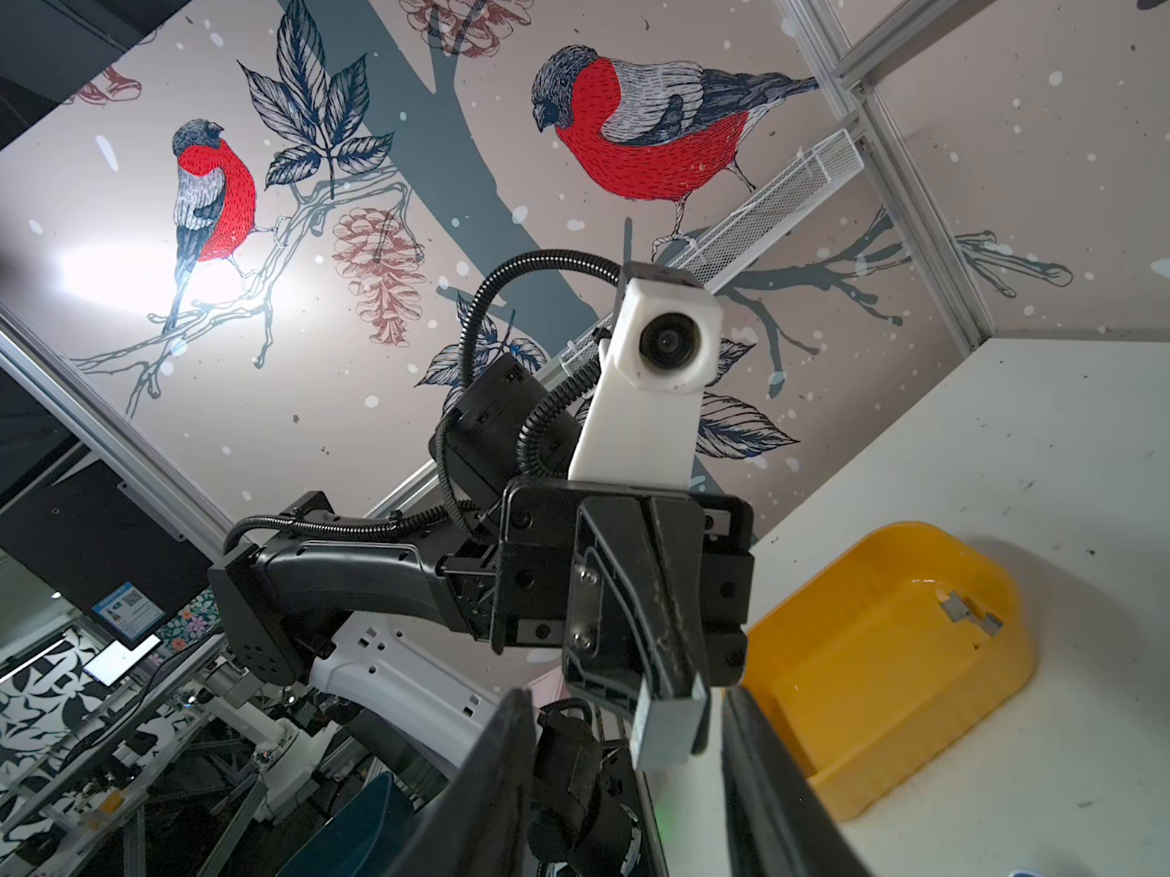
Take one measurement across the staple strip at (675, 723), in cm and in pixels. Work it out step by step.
True span: about 1.5 cm
Opposite edges: (634, 714), (699, 729)
Span in the image = sqrt((699 - 634)^2 + (729 - 714)^2) = 67 px
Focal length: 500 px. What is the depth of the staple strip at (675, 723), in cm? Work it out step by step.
Distance from the camera = focal length * true span / span in the image = 500 * 1.5 / 67 = 11.2 cm
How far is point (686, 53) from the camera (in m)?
0.68
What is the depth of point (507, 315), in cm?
69.6
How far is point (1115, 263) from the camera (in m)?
0.57
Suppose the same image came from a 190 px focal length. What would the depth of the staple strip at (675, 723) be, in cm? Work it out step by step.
Distance from the camera = focal length * true span / span in the image = 190 * 1.5 / 67 = 4.3 cm
